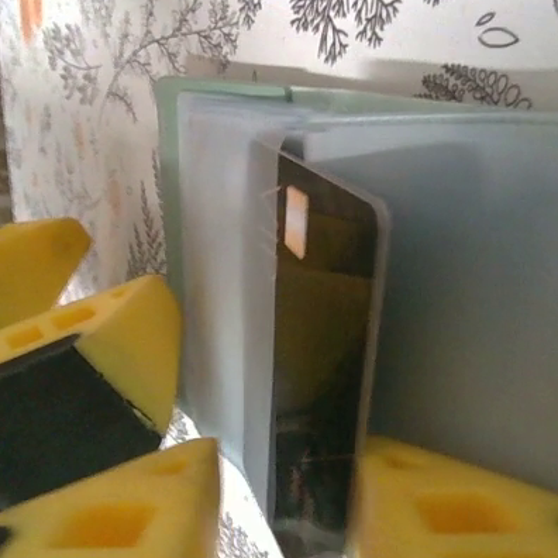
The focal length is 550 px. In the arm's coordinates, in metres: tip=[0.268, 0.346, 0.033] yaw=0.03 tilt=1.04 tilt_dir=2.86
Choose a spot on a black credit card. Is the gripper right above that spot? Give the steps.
Black credit card: at (317, 338)
Going straight down, the gripper lands at: (320, 449)
Gap right in the picture ≈ -0.002 m
Gap up in the picture ≈ 0.020 m
Picture right, in the arm's axes = (cos(yaw), sin(yaw)) = (cos(0.03), sin(0.03)) = (1.000, 0.030)
Picture up, in the arm's axes = (-sin(yaw), cos(yaw)) = (-0.030, 1.000)
Move = gap right × picture right + gap up × picture up = -0.002 × (1.000, 0.030) + 0.020 × (-0.030, 1.000) = (-0.003, 0.020) m
New position = tip + move = (0.268, 0.346) + (-0.003, 0.020) = (0.265, 0.366) m
Length of the move = √((-0.003)² + 0.020²) = 0.02022 m
Lined up (within 0.02 m)? 0.02022 ≥ 0.02, so no
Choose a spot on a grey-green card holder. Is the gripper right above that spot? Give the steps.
Grey-green card holder: at (227, 93)
Going straight down, the gripper lands at: (320, 449)
Gap right in the picture ≈ -0.051 m
Gap up in the picture ≈ 0.067 m
Picture right, in the arm's axes = (cos(yaw), sin(yaw)) = (cos(0.03), sin(0.03)) = (1.000, 0.030)
Picture up, in the arm's axes = (-sin(yaw), cos(yaw)) = (-0.030, 1.000)
Move = gap right × picture right + gap up × picture up = -0.051 × (1.000, 0.030) + 0.067 × (-0.030, 1.000) = (-0.053, 0.065) m
New position = tip + move = (0.268, 0.346) + (-0.053, 0.065) = (0.215, 0.411) m
Length of the move = √((-0.053)² + 0.065²) = 0.084 m
Lined up (within 0.02 m)? 0.084 ≥ 0.02, so no
